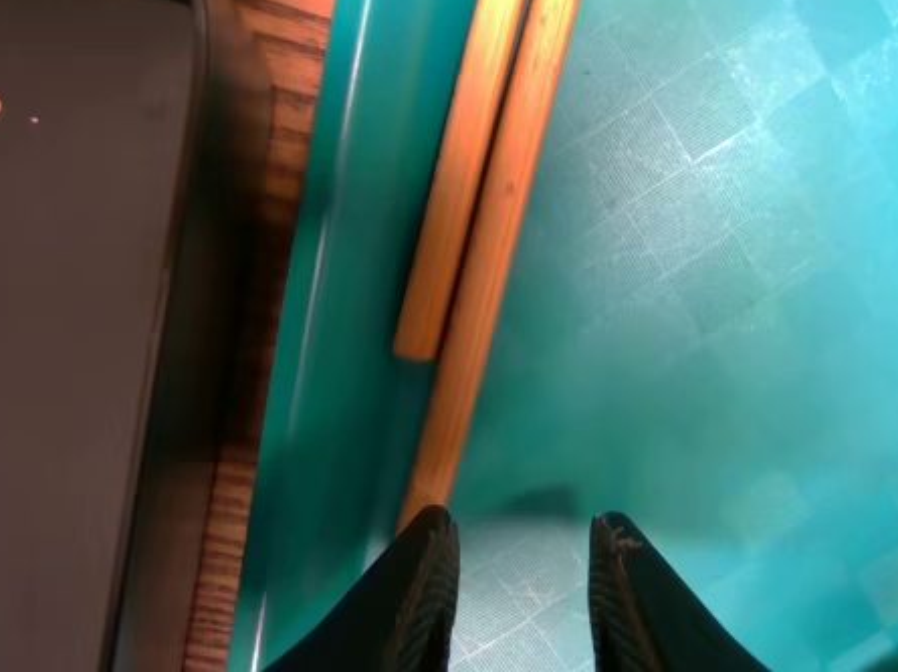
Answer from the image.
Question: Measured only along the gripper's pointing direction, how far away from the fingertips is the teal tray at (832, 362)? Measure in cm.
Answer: About 2 cm.

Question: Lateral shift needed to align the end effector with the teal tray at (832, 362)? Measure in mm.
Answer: 52 mm right.

